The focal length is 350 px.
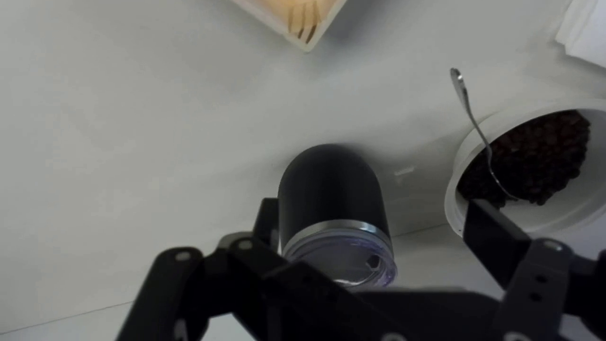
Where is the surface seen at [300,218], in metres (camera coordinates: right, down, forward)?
(-0.004, 0.032, 0.239)

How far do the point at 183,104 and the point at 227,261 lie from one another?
0.208m

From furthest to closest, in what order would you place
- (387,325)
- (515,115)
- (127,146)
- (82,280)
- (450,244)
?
(82,280)
(450,244)
(127,146)
(515,115)
(387,325)

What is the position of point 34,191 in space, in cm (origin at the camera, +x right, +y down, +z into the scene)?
(-26.2, 1.9, 33.7)

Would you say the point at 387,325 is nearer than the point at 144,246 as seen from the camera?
Yes

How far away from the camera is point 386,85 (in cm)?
28.3

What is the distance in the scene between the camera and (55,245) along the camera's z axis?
1.261 ft

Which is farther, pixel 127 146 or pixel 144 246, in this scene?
pixel 144 246

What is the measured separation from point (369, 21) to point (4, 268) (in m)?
0.480

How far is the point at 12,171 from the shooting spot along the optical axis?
322 mm

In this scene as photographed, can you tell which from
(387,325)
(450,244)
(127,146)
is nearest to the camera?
(387,325)

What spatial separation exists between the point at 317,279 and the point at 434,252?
32.1cm

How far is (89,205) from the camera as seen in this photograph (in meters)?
0.350

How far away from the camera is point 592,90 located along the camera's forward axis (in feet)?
0.960

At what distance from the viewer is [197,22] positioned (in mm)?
249

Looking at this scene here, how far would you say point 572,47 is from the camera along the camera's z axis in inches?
10.30

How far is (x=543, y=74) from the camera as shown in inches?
11.09

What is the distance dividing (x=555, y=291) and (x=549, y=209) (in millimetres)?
309

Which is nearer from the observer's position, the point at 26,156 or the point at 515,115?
the point at 515,115

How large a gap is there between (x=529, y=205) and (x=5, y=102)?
47.8 centimetres

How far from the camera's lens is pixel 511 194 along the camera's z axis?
342 mm

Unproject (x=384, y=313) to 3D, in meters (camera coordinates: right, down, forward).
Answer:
(0.018, 0.032, 0.079)

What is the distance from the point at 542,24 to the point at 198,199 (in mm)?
329
